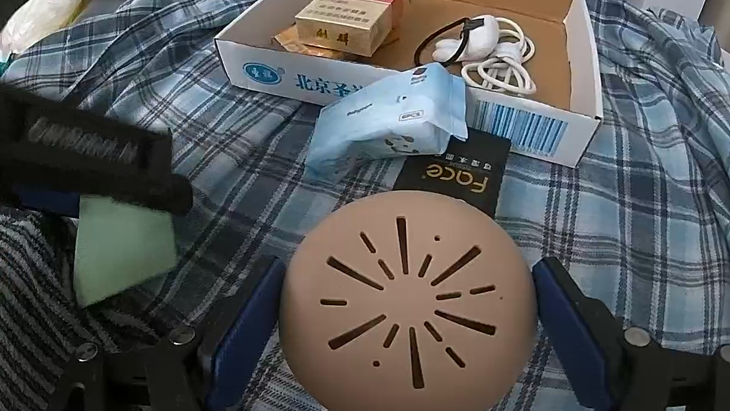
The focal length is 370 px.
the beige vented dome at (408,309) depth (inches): 4.0
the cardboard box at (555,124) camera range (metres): 0.178
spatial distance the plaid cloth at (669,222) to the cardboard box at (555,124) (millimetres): 92
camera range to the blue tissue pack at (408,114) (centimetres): 15.3
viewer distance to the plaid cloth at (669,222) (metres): 0.171
